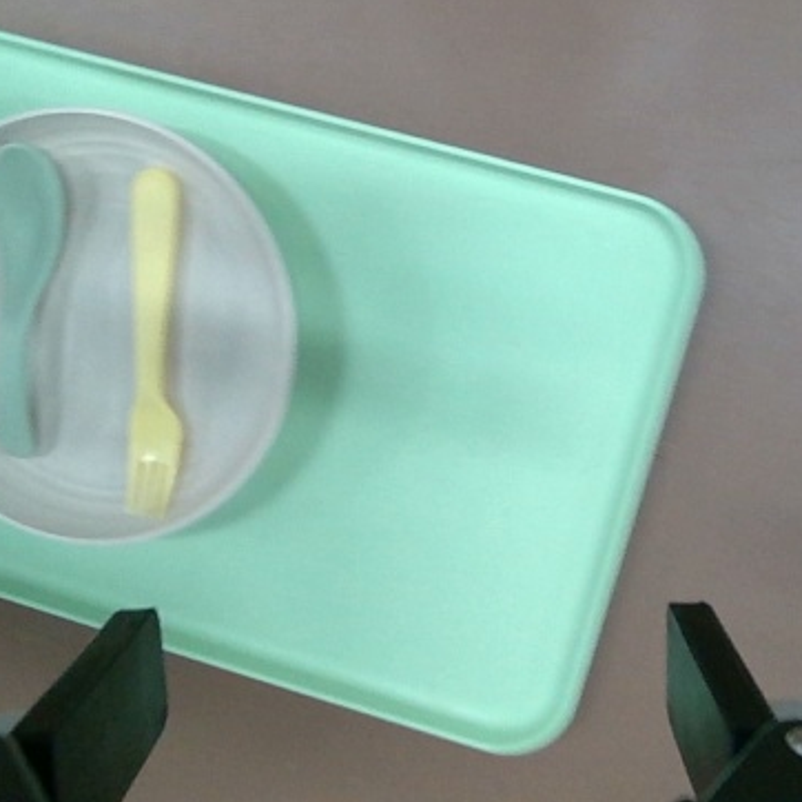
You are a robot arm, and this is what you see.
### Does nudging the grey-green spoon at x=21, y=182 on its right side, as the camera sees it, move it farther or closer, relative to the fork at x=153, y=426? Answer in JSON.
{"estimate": "farther"}

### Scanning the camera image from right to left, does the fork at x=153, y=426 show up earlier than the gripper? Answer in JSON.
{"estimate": "no"}

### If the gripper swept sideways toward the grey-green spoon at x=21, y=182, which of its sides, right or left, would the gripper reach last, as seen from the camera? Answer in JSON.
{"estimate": "left"}

